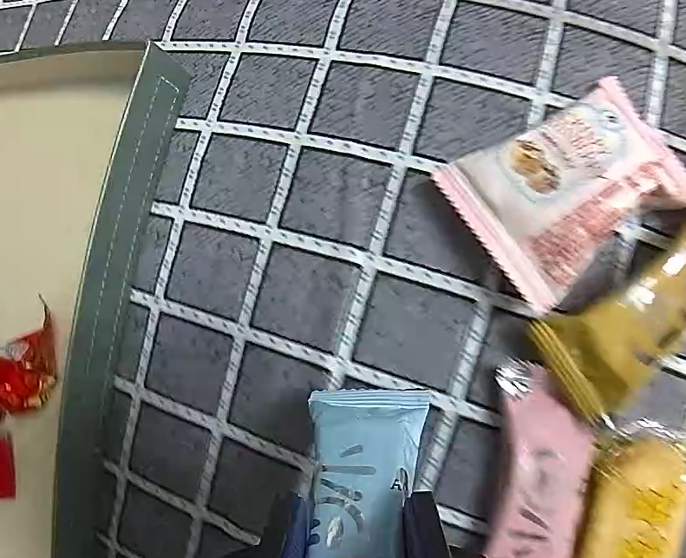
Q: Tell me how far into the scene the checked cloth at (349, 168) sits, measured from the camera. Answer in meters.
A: 0.236
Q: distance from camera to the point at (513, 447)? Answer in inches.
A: 7.6
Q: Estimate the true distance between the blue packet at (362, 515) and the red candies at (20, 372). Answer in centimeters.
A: 24.7
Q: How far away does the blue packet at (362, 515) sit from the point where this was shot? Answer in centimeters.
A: 10.6
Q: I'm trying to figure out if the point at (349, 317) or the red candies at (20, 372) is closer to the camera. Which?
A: point at (349, 317)
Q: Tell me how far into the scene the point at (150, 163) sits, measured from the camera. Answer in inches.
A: 9.9
